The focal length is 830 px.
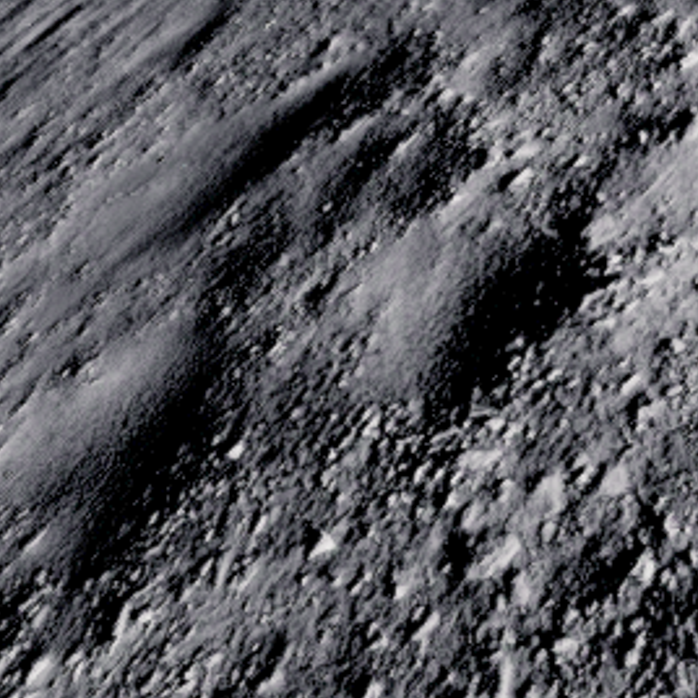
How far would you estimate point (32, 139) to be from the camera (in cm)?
609

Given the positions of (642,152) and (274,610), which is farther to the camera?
(642,152)

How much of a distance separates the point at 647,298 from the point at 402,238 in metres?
0.93

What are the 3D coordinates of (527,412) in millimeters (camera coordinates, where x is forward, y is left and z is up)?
(1904, -411, -144)

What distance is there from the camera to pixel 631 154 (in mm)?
2384

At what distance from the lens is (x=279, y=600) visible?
1.89m

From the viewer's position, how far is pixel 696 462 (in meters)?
1.60

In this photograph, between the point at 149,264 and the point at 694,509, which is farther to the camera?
the point at 149,264

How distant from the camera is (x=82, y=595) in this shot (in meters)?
2.25

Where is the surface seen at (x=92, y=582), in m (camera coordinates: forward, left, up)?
(2.26, 0.68, -0.62)

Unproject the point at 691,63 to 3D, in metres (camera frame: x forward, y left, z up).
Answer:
(2.56, -1.07, 0.89)

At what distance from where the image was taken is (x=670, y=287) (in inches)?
76.8

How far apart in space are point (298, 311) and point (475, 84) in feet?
4.00

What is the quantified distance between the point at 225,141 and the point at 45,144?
7.55 feet

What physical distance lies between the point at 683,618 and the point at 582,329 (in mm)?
774

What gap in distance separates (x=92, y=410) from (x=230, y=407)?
671mm

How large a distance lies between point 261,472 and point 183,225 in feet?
5.71

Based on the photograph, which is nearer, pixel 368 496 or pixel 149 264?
pixel 368 496

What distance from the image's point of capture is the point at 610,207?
2.27m

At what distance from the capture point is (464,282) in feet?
7.72

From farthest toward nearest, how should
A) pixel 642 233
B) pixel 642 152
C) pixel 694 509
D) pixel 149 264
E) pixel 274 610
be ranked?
pixel 149 264 → pixel 642 152 → pixel 642 233 → pixel 274 610 → pixel 694 509

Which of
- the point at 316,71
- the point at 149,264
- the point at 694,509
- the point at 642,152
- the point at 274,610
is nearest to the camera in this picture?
the point at 694,509

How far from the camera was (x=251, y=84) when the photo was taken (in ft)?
14.9
